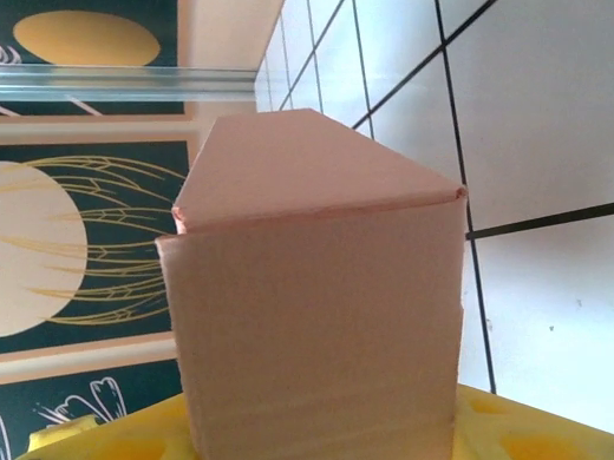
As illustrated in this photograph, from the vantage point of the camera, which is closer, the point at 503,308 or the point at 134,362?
the point at 503,308

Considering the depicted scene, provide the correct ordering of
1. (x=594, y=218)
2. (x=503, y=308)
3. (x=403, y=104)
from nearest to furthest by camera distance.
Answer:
(x=594, y=218) < (x=503, y=308) < (x=403, y=104)

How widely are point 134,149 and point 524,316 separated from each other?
687mm

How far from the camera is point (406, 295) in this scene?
0.063 metres

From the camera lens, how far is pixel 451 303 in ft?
0.213

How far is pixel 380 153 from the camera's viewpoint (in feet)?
0.277

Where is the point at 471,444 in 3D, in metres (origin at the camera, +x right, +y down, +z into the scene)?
(0.024, 0.031, 0.066)

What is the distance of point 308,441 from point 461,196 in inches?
1.66

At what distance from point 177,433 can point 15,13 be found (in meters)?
0.669

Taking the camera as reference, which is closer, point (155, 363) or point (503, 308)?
point (503, 308)

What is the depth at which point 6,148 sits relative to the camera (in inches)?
27.82

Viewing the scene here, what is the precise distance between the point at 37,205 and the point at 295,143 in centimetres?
73.1

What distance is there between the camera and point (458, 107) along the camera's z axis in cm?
23.3

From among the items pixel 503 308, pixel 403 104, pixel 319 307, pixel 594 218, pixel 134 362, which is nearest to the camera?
pixel 319 307

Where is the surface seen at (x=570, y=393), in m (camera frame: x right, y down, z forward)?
(0.103, 0.064, 0.177)

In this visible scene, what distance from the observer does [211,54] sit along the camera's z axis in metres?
0.718

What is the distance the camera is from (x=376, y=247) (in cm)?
6.0

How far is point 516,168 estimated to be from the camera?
0.197 meters

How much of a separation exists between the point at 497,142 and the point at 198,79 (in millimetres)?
650

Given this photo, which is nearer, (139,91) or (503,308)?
(503,308)

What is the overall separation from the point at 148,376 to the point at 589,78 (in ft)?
2.329

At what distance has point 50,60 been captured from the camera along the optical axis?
69.0 cm

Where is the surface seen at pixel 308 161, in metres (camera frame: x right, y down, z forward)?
(0.000, -0.012, 0.083)
